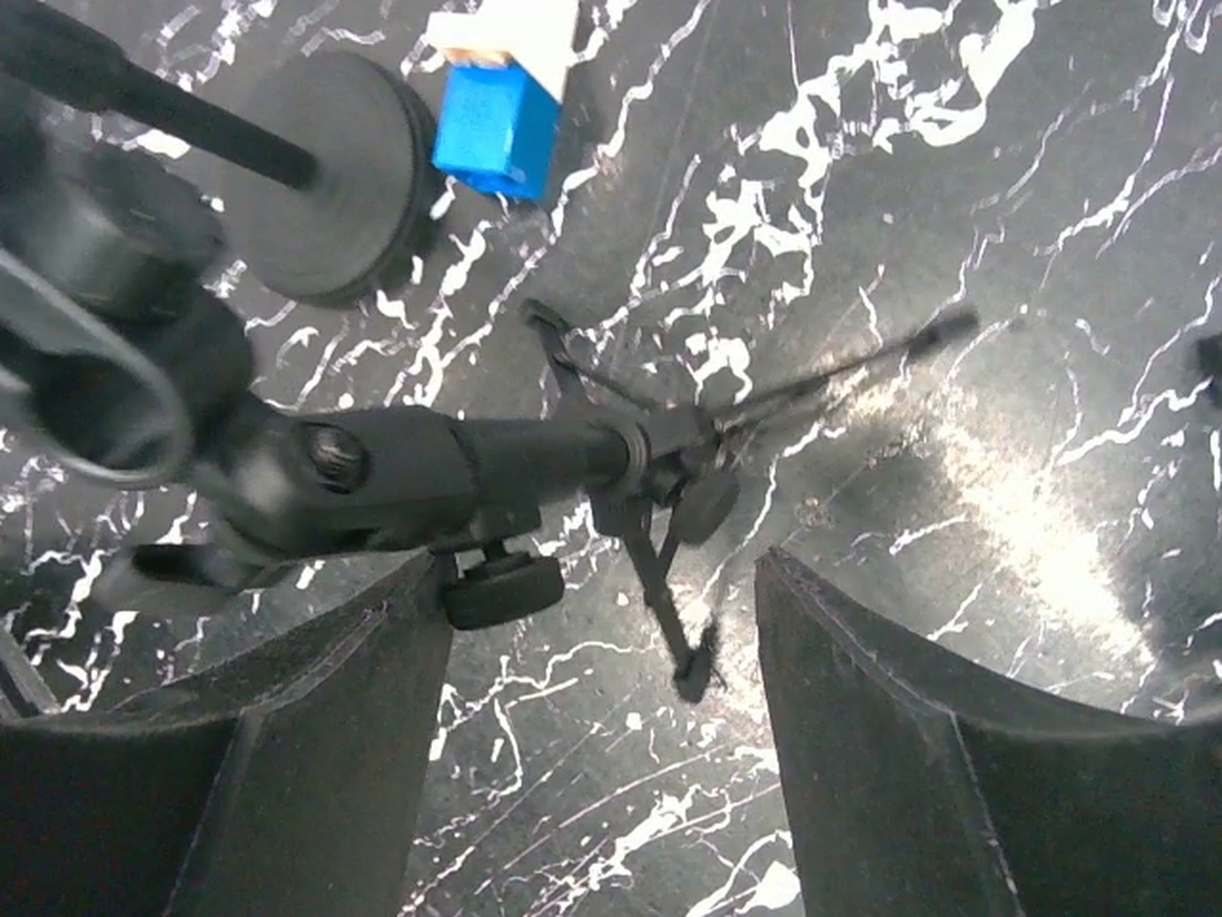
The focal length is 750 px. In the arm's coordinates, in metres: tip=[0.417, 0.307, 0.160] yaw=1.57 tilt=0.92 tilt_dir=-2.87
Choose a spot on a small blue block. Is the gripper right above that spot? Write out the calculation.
Small blue block: pixel (499, 119)
Where the gripper would land: (733, 521)
Gap right in the picture ≈ -0.078 m
Gap up in the picture ≈ 0.148 m
Picture right, in the arm's axes = (cos(yaw), sin(yaw)) = (cos(1.57), sin(1.57)) = (0.001, 1.000)
Picture up, in the arm's axes = (-sin(yaw), cos(yaw)) = (-1.000, 0.001)
Move = gap right × picture right + gap up × picture up = -0.078 × (0.001, 1.000) + 0.148 × (-1.000, 0.001) = (-0.148, -0.078) m
Goal = tip + move = (0.417, 0.307) + (-0.148, -0.078) = (0.269, 0.229) m
Length of the move = √((-0.148)² + (-0.078)²) = 0.167 m
Lined up (within 0.02 m)? 0.167 ≥ 0.02, so no
